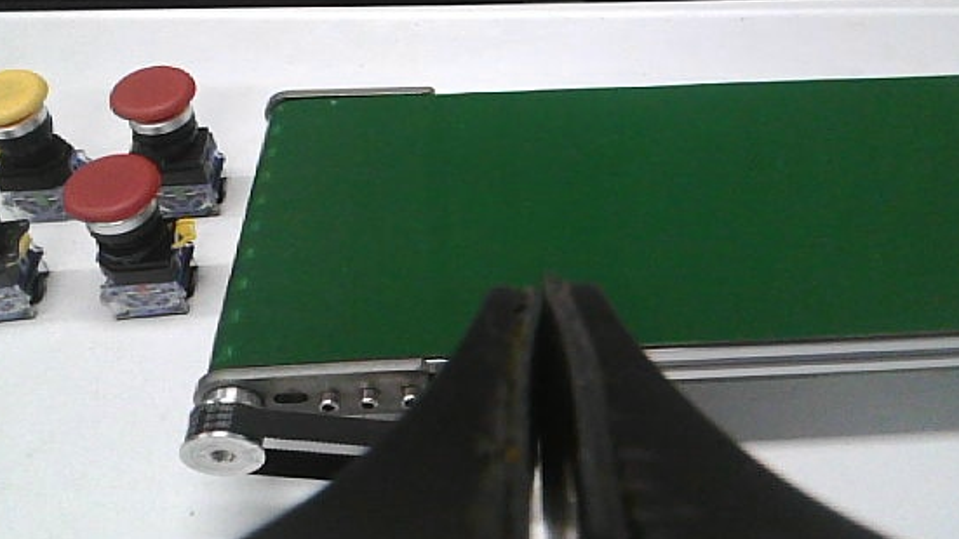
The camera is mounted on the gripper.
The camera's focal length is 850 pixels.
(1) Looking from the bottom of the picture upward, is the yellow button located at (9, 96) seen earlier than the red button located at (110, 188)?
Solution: No.
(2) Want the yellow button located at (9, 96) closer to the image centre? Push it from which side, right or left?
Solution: Left.
